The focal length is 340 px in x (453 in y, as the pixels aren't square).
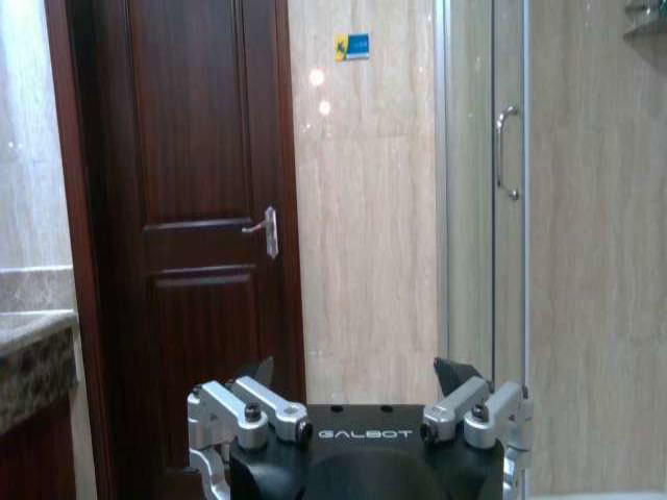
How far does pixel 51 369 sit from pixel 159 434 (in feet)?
1.44

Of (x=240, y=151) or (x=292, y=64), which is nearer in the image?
(x=292, y=64)

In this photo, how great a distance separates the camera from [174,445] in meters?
1.40

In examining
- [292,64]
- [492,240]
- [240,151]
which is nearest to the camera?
[492,240]

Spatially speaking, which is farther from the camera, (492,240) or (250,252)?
(250,252)

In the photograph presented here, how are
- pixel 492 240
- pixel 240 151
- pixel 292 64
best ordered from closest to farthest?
pixel 492 240, pixel 292 64, pixel 240 151

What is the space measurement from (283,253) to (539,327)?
1012mm

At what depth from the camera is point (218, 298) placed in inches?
53.77

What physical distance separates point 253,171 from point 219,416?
1.26 meters

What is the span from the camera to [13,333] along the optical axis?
1.03 metres

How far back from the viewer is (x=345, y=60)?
48.26 inches

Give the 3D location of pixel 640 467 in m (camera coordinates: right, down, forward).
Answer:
(1.212, 0.642, 1.341)

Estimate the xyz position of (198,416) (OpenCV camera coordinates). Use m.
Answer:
(-0.063, 0.054, 0.149)

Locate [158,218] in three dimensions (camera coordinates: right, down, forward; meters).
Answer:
(-0.721, -0.109, 1.340)

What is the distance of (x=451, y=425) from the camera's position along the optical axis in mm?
132

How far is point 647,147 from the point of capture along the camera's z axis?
1255 millimetres

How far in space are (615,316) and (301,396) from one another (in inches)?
48.88

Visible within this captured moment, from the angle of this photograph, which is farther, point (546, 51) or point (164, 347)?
point (164, 347)

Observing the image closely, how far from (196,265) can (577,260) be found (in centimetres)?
150.3

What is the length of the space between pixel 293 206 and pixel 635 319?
1.37 metres

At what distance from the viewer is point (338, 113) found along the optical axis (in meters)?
1.24

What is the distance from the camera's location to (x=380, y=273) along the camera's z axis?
1276 mm

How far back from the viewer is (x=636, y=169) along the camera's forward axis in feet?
4.13
